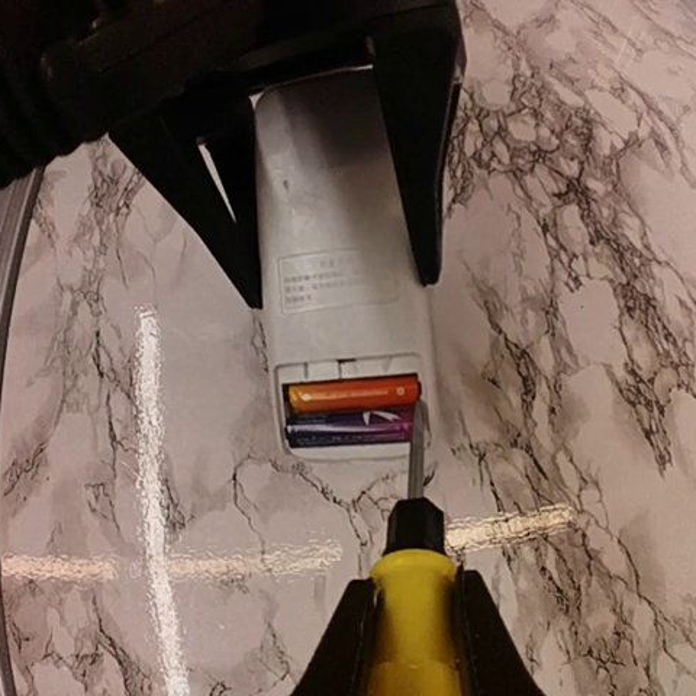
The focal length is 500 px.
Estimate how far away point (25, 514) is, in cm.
21.4
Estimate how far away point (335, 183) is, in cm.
15.1
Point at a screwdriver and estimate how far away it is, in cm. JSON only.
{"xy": [415, 659], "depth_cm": 7.1}
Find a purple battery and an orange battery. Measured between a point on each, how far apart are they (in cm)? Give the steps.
Purple battery: at (370, 427), depth ~ 15.9 cm
Orange battery: at (383, 392), depth ~ 15.7 cm
Offset in the image plane ~ 1.2 cm
Depth offset = 15.9 - 15.7 = 0.2 cm
Total distance = sqrt(offset in the image plane**2 + depth offset**2) = sqrt(1.2**2 + 0.2**2) = 1.2 cm
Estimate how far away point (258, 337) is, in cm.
26.4
